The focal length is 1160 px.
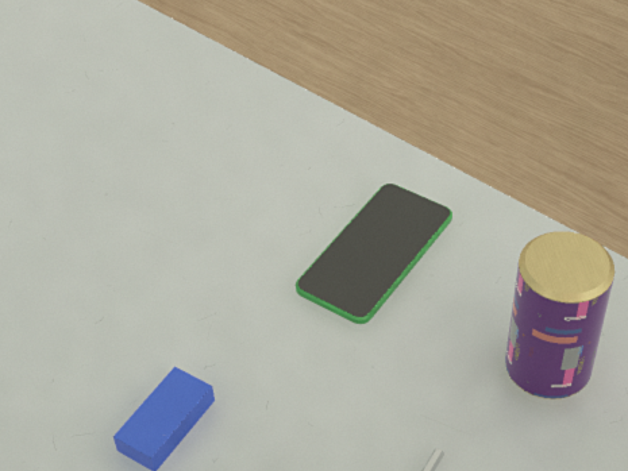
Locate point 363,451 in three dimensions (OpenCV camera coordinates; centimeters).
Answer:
(3.7, 15.8, 84.7)

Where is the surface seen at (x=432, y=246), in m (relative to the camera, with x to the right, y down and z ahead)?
(0.101, 0.009, 0.984)

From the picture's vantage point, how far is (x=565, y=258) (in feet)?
2.644

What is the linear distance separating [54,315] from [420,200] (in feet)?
1.068

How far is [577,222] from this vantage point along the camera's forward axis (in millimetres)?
2141

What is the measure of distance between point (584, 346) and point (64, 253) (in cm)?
44.6

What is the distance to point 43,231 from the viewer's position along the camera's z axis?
1014 millimetres

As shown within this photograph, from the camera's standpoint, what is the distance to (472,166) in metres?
2.252

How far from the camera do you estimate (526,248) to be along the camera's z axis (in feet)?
2.674

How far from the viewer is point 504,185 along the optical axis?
87.14 inches

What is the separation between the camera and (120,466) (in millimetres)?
847

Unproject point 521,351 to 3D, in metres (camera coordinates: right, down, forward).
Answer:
(0.152, 0.085, 0.846)

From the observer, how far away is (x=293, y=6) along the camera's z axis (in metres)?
2.632

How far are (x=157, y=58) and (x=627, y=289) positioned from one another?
20.56 inches

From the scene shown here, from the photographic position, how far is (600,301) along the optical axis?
0.794 metres
